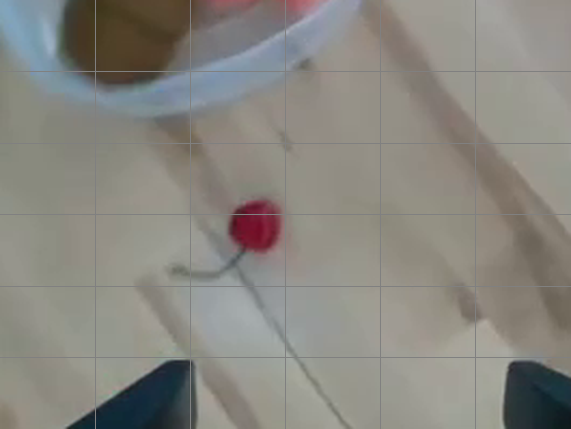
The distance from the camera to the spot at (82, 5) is 11.6 inches.
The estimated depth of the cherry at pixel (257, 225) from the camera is 12.6 inches.
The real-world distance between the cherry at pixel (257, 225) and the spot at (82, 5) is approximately 4.6 inches.
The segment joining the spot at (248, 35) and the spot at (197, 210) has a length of 3.3 inches.
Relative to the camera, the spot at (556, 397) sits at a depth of 3.5 inches.
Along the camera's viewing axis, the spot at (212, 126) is 13.4 inches out.
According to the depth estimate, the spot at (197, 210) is 13.4 inches from the camera.
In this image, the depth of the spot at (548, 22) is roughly 13.0 inches.
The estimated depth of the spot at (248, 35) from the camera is 13.1 inches.
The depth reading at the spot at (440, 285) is 13.1 inches.
